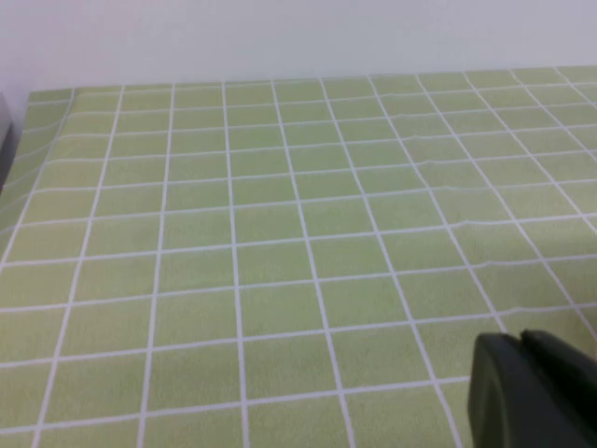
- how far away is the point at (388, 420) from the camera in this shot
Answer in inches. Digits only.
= 11.7
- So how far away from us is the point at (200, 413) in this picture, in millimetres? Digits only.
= 302
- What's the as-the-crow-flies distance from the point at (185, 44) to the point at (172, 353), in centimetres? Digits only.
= 38.9
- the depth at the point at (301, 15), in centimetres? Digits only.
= 60.4
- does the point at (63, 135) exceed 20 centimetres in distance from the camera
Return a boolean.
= True
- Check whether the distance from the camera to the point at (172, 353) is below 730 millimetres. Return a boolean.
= True
